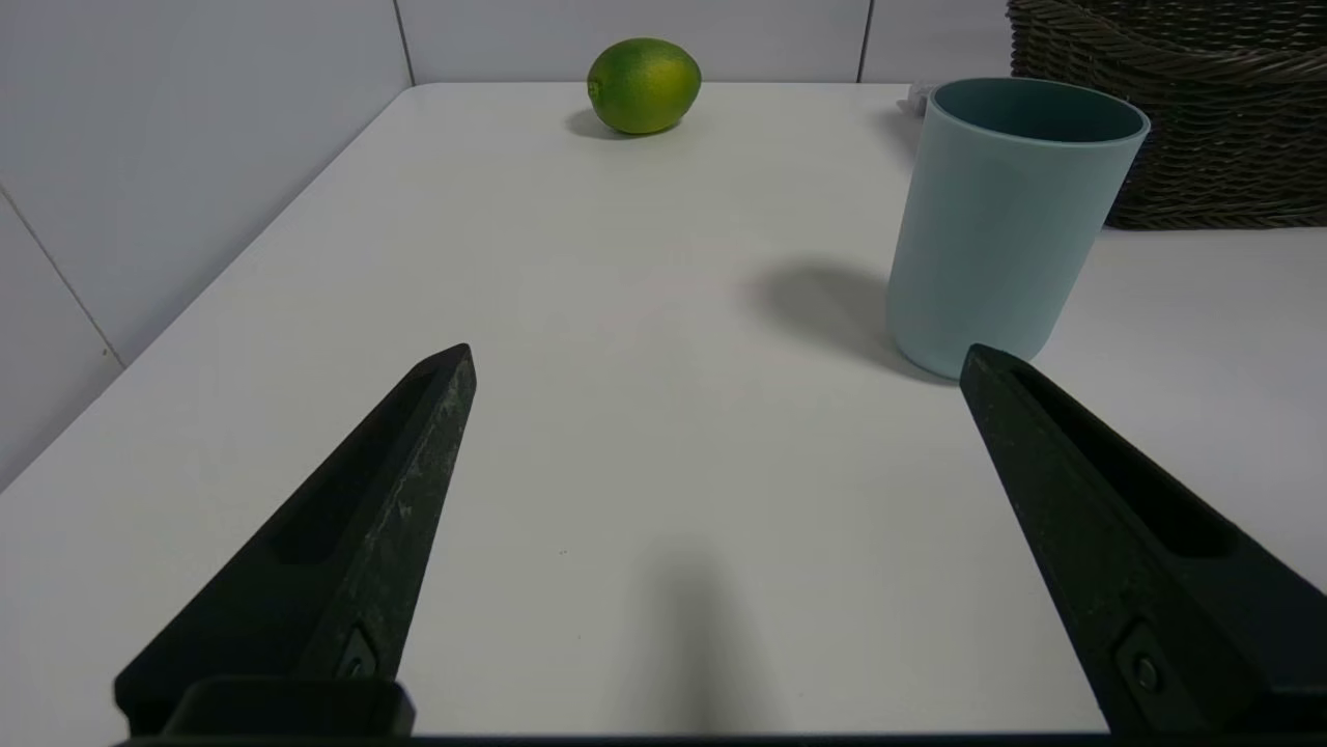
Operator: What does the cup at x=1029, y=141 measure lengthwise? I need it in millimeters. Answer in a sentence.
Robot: The overall length of the cup at x=1029, y=141 works out to 119mm.
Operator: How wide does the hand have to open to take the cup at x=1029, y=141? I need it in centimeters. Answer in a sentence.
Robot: In reality, the cup at x=1029, y=141 is 7cm wide.
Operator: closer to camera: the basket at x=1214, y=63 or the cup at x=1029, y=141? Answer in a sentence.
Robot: Of the basket at x=1214, y=63 and the cup at x=1029, y=141, the camera is closer to the cup.
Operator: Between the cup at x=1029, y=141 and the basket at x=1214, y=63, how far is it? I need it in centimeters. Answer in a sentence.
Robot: The 3D distance between the basket at x=1214, y=63 and the cup at x=1029, y=141 comes to 17cm.
